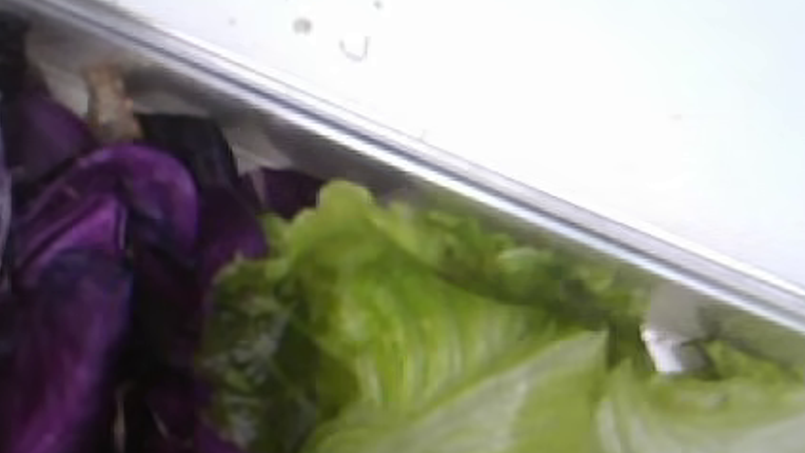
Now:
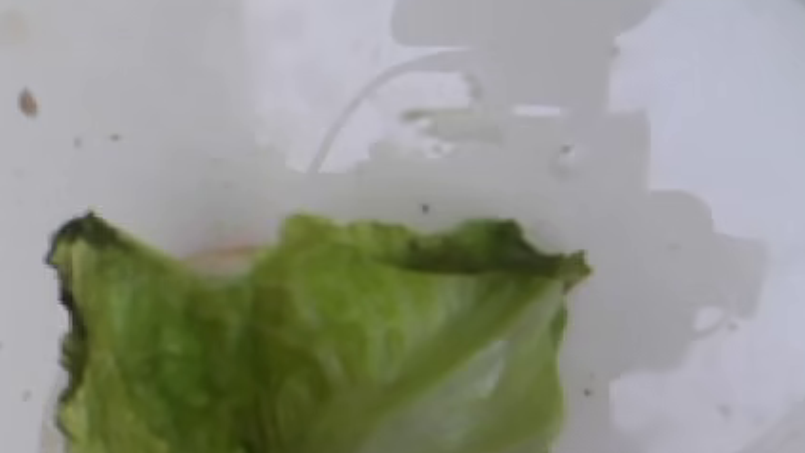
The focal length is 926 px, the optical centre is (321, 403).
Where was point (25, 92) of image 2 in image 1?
out of view
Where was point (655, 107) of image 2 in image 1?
out of view
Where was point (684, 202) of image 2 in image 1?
out of view
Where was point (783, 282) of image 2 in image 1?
out of view
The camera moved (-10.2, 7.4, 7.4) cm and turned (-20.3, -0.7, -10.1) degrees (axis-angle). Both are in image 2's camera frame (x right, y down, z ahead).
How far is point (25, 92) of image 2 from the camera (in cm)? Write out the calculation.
Same point in image 1: out of view, so can't triangulate
Depth ≈ 16.9 cm
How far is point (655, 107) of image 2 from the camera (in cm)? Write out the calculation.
Same point in image 1: out of view, so can't triangulate
Depth ≈ 15.0 cm
